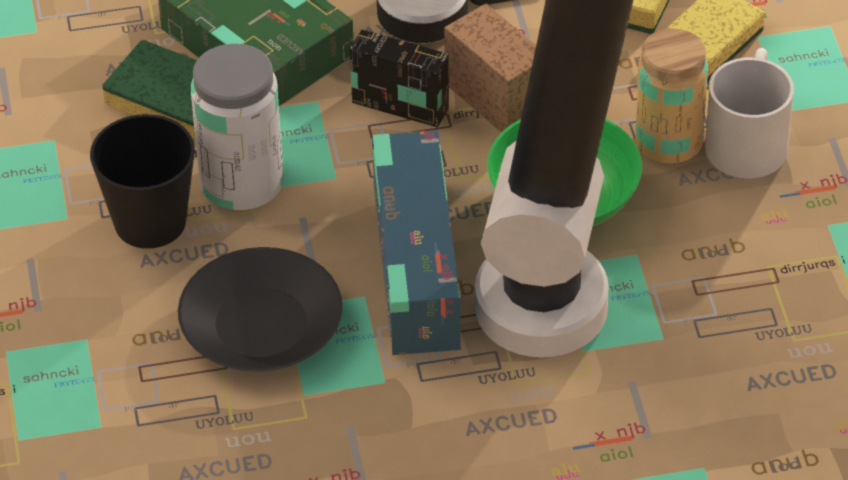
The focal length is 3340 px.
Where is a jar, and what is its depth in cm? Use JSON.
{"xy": [237, 127], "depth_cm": 287.6}
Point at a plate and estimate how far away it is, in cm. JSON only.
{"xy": [260, 309], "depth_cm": 287.7}
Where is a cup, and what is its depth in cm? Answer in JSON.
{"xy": [145, 177], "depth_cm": 295.7}
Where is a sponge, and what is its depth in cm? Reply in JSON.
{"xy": [721, 28], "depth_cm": 307.1}
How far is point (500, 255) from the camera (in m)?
2.765
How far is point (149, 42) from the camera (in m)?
3.070
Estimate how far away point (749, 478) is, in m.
2.750
